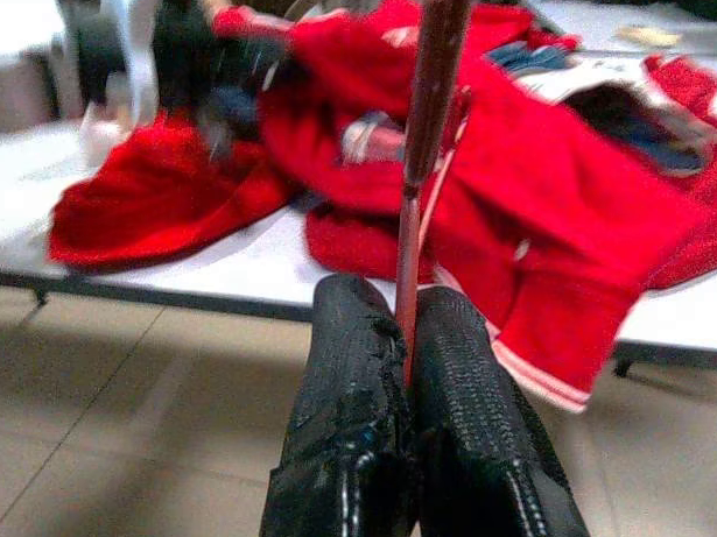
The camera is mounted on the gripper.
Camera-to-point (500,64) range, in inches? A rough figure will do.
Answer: It's roughly 16 inches from the lens.
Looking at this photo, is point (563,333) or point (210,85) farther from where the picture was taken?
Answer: Point (210,85) is further.
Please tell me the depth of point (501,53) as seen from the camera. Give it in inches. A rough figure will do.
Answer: 16 inches from the camera.
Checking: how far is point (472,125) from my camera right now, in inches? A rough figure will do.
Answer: Maybe 11 inches.
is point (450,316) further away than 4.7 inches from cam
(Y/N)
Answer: N
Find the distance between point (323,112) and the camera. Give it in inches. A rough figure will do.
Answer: 13 inches.
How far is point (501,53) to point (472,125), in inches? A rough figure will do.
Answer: roughly 7 inches
